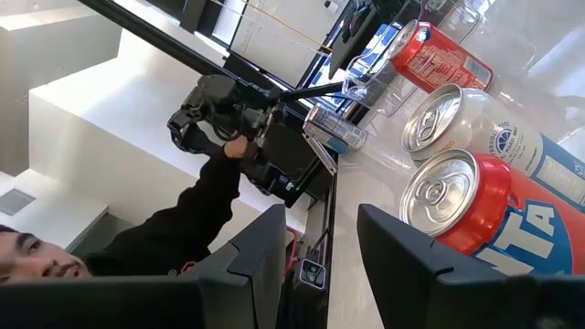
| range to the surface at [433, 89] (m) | 0.371 |
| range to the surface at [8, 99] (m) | 2.519 |
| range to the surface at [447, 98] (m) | 0.205 |
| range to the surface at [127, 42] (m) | 3.262 |
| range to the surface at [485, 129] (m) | 0.183 |
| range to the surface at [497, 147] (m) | 0.182 |
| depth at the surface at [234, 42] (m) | 3.456 |
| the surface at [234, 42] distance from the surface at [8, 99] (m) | 2.161 |
